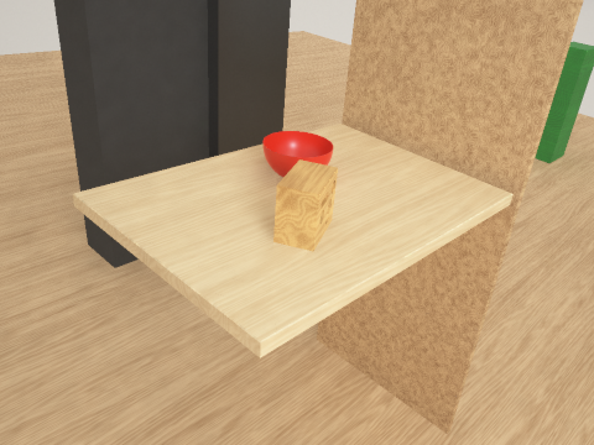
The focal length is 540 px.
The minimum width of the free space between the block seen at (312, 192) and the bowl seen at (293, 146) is 0.113 m.
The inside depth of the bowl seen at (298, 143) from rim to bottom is 0.061 m.
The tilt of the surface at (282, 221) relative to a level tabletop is 90°.
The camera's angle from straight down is 60°.
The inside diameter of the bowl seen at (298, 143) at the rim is 0.147 m.
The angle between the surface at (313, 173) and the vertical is 90°.
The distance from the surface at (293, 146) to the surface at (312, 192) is 0.391 m.
